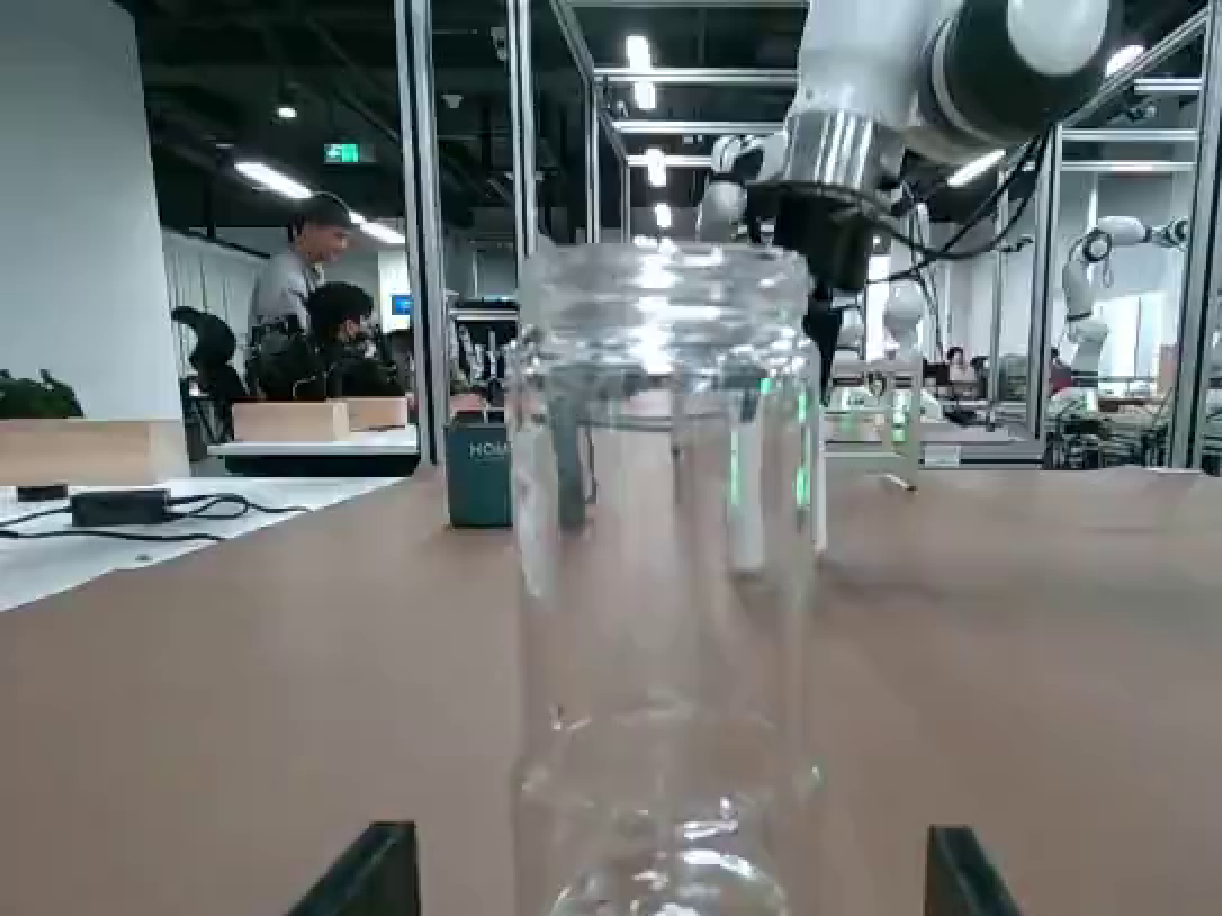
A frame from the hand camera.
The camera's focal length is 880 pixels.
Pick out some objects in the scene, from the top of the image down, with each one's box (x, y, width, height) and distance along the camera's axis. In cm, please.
1. wooden box: [234, 401, 117, 42], 224.0 cm
2. dark green box: [446, 410, 65, 117], 83.2 cm
3. wooden box: [0, 419, 189, 67], 128.9 cm
4. black power adapter: [70, 488, 106, 41], 93.1 cm

